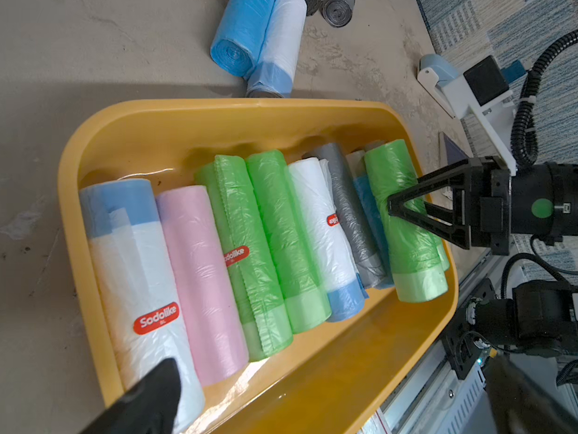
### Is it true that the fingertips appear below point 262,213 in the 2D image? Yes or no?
Yes

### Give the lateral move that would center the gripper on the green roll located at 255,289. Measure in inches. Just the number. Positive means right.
-2.4

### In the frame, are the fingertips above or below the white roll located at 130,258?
Below

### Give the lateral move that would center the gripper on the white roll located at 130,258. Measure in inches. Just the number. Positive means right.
-4.9

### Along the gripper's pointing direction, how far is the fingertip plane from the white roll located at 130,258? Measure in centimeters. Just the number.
8.9

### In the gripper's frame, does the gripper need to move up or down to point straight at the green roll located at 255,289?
down

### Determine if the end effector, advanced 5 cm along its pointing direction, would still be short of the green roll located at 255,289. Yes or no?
Yes

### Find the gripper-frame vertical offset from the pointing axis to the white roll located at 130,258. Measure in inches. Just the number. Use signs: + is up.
-1.2

